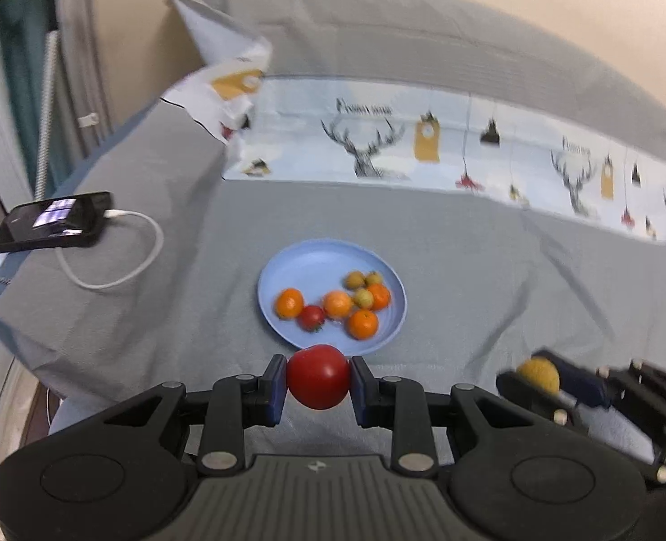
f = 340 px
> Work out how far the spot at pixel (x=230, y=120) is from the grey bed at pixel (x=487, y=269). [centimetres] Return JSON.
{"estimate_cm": 57.0}
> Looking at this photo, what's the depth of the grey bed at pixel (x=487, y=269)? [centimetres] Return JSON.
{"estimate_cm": 53.4}
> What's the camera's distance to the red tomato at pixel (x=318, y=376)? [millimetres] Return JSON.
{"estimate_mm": 130}
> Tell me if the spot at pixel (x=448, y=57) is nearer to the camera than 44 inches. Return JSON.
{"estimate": true}
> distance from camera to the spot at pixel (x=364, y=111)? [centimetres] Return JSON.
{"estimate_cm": 69.3}
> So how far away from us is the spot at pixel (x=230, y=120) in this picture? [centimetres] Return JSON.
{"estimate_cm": 61.8}
